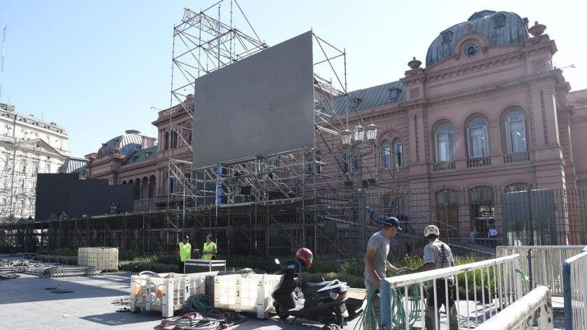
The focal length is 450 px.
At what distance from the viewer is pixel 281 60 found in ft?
65.5

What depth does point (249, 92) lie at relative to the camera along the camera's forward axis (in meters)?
21.2

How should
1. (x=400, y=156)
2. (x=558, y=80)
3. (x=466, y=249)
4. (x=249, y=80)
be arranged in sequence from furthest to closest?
1. (x=400, y=156)
2. (x=558, y=80)
3. (x=249, y=80)
4. (x=466, y=249)

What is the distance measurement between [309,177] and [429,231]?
70.0 feet

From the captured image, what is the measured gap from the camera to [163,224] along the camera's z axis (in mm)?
27531

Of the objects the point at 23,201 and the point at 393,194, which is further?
the point at 23,201

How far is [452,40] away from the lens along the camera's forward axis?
28.4 metres

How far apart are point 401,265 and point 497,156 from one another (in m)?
14.4

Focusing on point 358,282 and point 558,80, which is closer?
point 358,282

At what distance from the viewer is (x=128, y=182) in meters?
49.9

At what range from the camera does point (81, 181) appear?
1432 inches

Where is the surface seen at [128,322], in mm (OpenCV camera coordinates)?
(-3374, 3217, 9117)

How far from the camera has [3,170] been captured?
55.1 metres

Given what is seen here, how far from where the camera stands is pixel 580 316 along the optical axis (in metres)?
4.36

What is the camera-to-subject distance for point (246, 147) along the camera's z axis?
20.9m

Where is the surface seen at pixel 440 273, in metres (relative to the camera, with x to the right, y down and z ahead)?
(1.29, 0.94, 3.91)

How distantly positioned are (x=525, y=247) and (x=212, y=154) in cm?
1655

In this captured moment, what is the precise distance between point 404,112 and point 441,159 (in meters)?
4.01

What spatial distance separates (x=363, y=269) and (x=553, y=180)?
47.6 ft

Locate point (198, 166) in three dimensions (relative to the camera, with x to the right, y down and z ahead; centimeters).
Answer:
(-494, 9, 2331)

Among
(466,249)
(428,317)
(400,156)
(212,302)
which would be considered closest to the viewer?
(428,317)

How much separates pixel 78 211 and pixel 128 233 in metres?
8.29

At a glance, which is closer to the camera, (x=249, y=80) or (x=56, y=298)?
(x=56, y=298)
